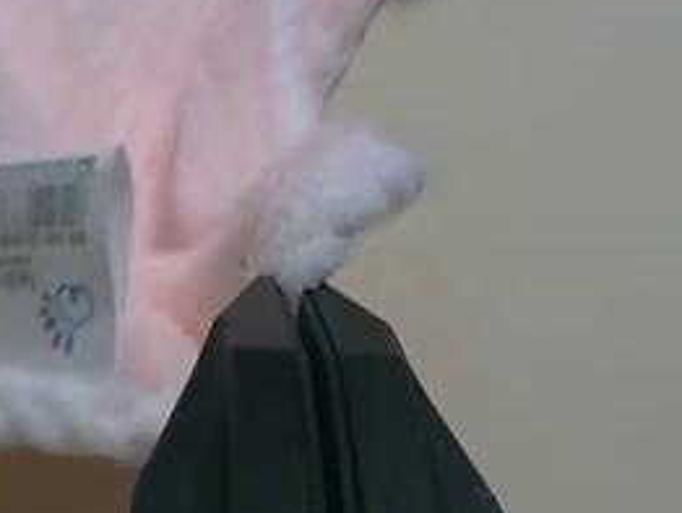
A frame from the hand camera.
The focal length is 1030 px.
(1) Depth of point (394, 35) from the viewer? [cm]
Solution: 25.9cm
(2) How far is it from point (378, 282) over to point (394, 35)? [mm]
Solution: 71mm
